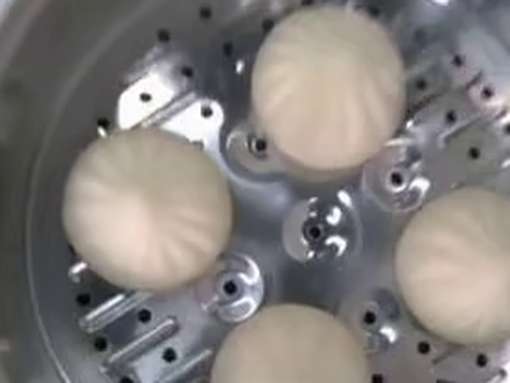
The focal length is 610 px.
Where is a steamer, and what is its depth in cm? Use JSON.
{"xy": [10, 157], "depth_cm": 26.3}
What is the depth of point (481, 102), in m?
0.32
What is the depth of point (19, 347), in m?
0.25
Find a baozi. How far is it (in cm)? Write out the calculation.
Location: (328, 87)
Edge pixels: (324, 171), (333, 3)
Span in pixels = √((333 − 324)² + (171 − 3)²) = 168 px
Actual span ≈ 7.5 cm
Depth = focal length × actual span ÷ span in pixels = 610 × 7.5 ÷ 168 = 27.2 cm
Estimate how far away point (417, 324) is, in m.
0.31
